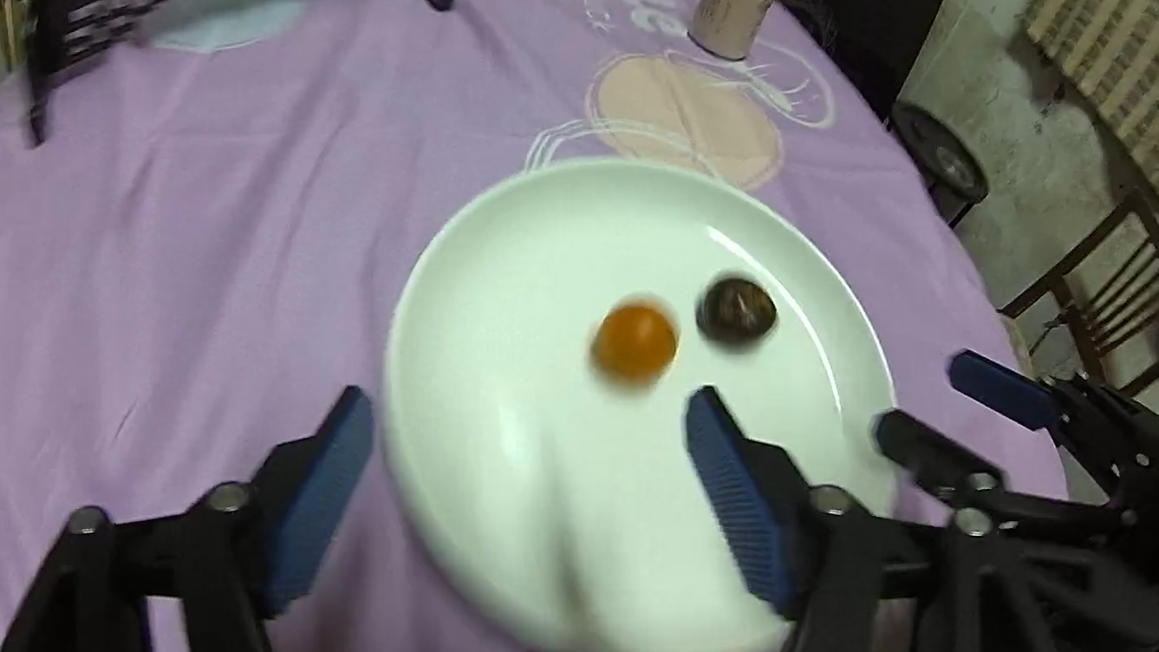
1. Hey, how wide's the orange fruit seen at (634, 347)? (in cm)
3.6
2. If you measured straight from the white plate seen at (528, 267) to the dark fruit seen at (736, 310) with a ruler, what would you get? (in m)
0.107
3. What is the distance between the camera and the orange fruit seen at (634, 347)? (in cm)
23.0
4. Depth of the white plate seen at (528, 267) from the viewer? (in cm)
26.7
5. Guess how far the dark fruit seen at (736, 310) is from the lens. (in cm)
25.1
